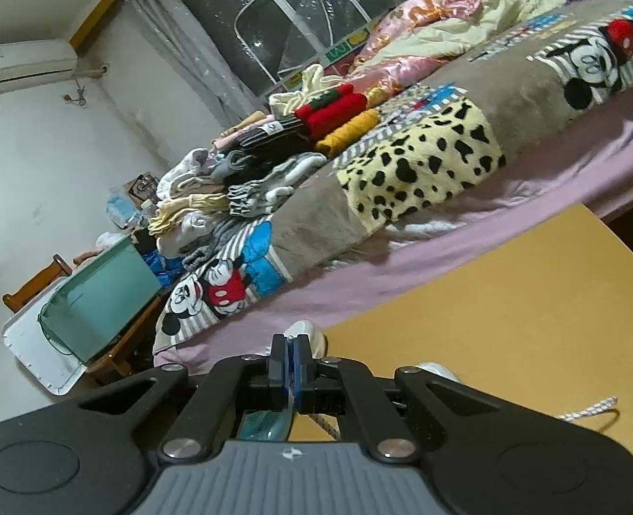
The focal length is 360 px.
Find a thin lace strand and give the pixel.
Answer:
(327, 424)

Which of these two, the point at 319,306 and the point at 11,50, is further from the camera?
the point at 11,50

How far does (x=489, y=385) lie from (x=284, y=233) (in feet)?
1.548

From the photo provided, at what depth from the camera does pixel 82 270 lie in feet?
3.922

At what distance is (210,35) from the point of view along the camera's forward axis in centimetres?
218.7

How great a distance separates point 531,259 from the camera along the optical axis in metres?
0.458

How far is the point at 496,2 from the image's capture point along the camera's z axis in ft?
3.294

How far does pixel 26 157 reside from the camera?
1.591 m

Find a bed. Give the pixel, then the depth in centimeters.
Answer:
[464, 160], 57.4 centimeters

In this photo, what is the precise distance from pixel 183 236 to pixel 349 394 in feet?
2.639

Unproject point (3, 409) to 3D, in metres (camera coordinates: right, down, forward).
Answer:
(-1.262, 0.629, 0.973)

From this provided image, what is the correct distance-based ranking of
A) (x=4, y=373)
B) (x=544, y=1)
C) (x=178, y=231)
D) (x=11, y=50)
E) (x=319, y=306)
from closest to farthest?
(x=319, y=306) → (x=178, y=231) → (x=544, y=1) → (x=4, y=373) → (x=11, y=50)

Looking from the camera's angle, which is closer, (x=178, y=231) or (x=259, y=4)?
(x=178, y=231)

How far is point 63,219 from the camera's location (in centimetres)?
169.2

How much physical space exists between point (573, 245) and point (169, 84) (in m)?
2.781

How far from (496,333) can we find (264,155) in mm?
636

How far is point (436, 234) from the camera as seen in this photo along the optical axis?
634mm

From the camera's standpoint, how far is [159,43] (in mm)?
2195

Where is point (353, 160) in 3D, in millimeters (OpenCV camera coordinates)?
(76, -194, 710)
